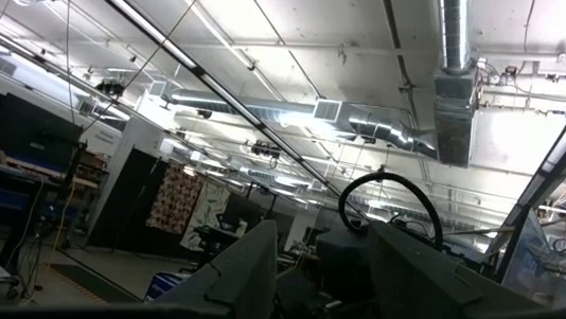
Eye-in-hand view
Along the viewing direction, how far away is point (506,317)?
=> 0.05m
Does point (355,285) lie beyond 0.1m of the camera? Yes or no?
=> yes
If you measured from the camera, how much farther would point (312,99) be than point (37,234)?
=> 1.12m
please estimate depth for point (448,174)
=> 4.41m
